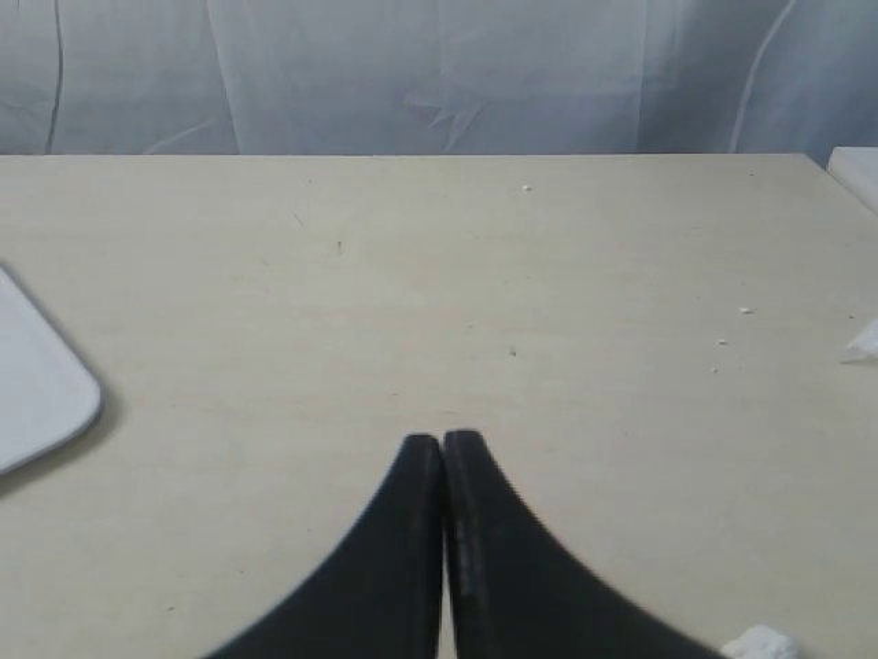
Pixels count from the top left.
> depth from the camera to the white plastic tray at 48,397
37.9 cm.
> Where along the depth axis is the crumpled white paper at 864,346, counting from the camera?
40.9 cm.
